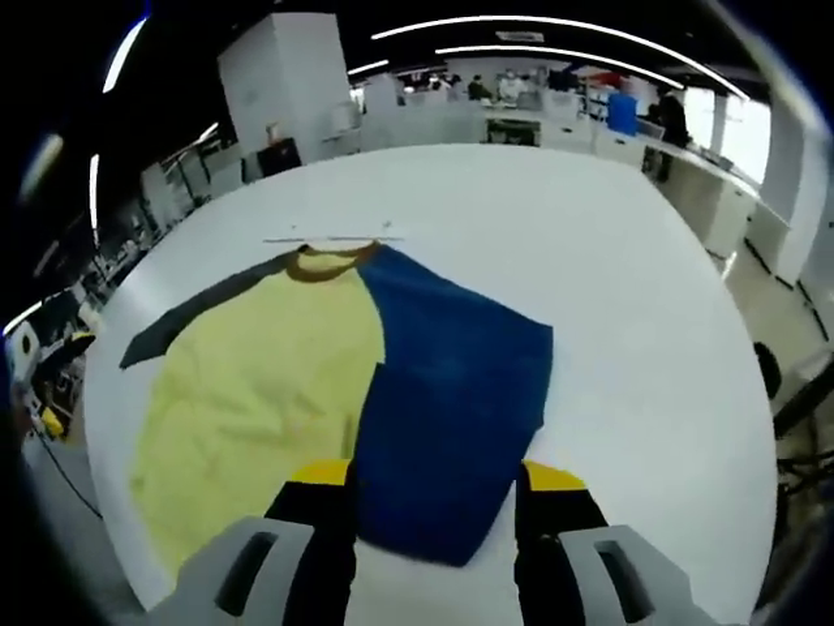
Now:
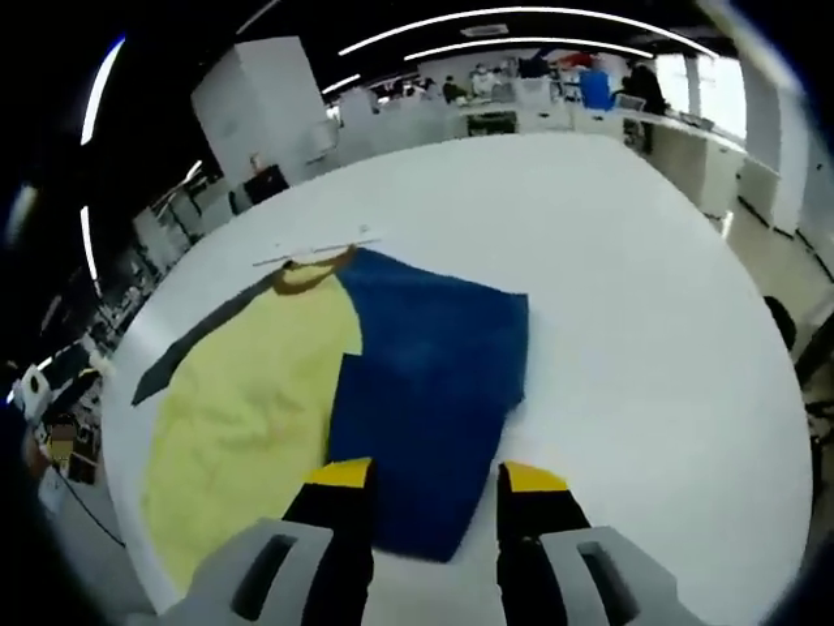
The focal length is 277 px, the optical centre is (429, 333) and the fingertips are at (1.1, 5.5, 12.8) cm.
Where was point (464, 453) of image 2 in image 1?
[486, 469]
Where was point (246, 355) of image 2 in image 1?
[256, 340]
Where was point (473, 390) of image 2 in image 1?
[500, 412]
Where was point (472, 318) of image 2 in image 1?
[498, 340]
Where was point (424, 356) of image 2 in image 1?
[450, 372]
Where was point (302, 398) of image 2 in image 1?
[321, 398]
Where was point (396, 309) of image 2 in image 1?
[421, 318]
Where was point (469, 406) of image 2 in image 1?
[496, 426]
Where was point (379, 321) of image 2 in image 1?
[403, 327]
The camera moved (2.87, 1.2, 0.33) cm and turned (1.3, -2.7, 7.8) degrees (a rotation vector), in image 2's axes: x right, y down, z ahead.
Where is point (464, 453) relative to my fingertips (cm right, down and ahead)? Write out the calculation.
Match in image 1: (486, 469)
Lens distortion: too large to triangulate
Estimated depth ≈ 12.6 cm
Right of the camera ≈ 1.7 cm
Down from the camera ≈ 5.8 cm
Offset = (right, down, depth) − fingertips = (1.7, 5.8, 12.6) − (1.1, 5.5, 12.8) = (0.6, 0.3, -0.2) cm
Would closing now pinch that exact spot? yes
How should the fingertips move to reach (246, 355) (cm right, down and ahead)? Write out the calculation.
Match in image 1: (256, 340)
Lens distortion: too large to triangulate
Estimated depth ≈ 22.6 cm
Right of the camera ≈ -17.8 cm
Down from the camera ≈ 2.1 cm
Offset = (right, down, depth) − fingertips = (-17.8, 2.1, 22.6) − (1.1, 5.5, 12.8) = (-18.9, -3.4, 9.8) cm
Would closing now pinch that exact spot? no
